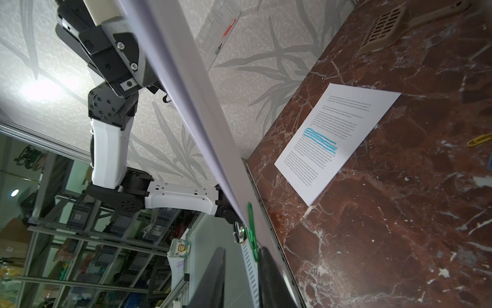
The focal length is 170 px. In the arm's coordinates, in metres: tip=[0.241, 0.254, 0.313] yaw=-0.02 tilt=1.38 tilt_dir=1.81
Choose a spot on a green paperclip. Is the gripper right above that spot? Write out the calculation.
Green paperclip: at (250, 214)
Spot straight below the gripper: (434, 306)
Error right in the picture ≈ 0.004 m
Error up in the picture ≈ 0.022 m
Picture right, in the arm's axes = (cos(yaw), sin(yaw)) = (cos(-0.02), sin(-0.02)) = (1.000, -0.020)
Picture up, in the arm's axes = (-sin(yaw), cos(yaw)) = (0.020, 1.000)
Move = error right × picture right + error up × picture up = 0.004 × (1.000, -0.020) + 0.022 × (0.020, 1.000) = (0.004, 0.022) m
New position = tip + move = (0.241, 0.254) + (0.004, 0.022) = (0.245, 0.276) m
Distance to move = √(0.004² + 0.022²) = 0.022 m
Lined up (within 0.02 m)? 0.022 ≥ 0.02, so no
